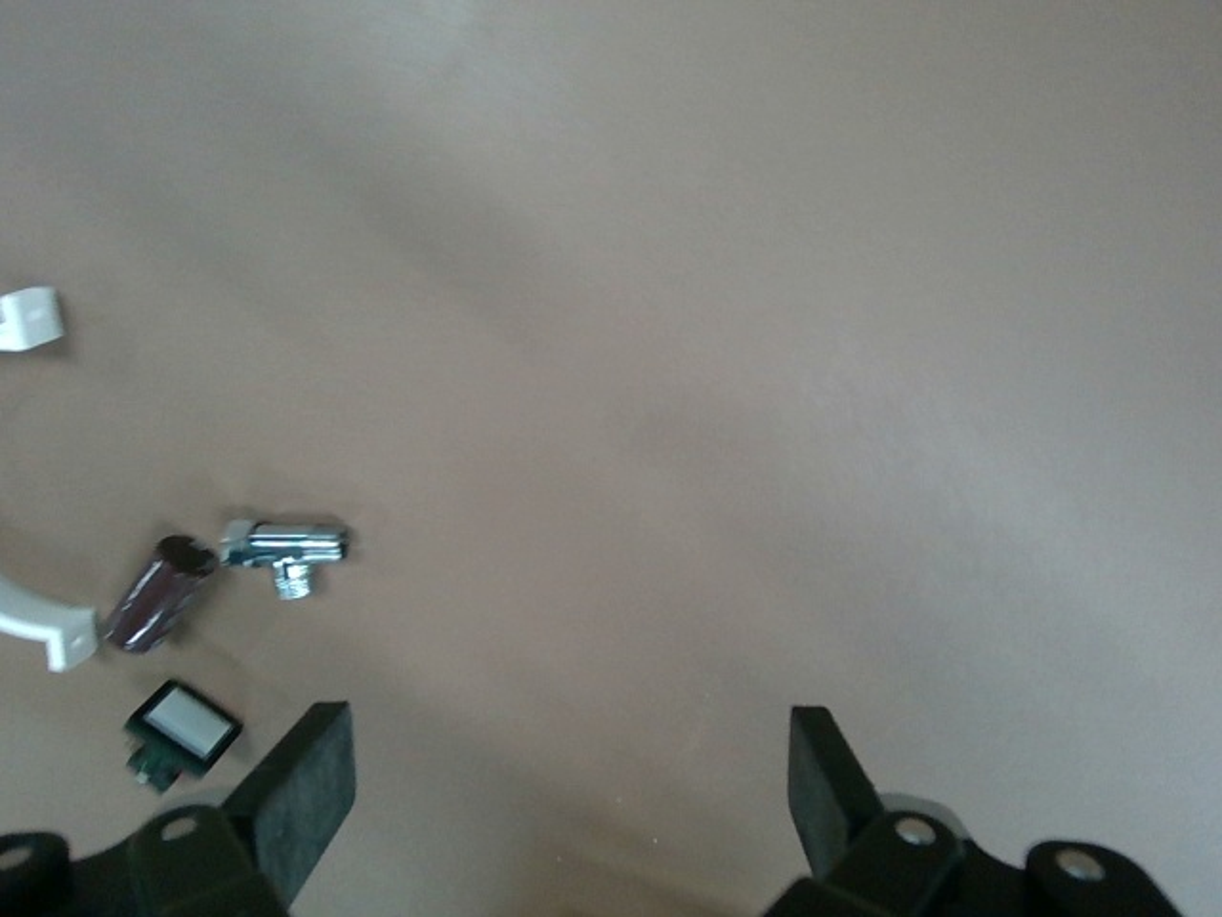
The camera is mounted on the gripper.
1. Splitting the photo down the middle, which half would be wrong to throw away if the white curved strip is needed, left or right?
left
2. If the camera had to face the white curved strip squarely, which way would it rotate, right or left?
left
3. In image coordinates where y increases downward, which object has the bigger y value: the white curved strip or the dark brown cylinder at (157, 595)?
the dark brown cylinder
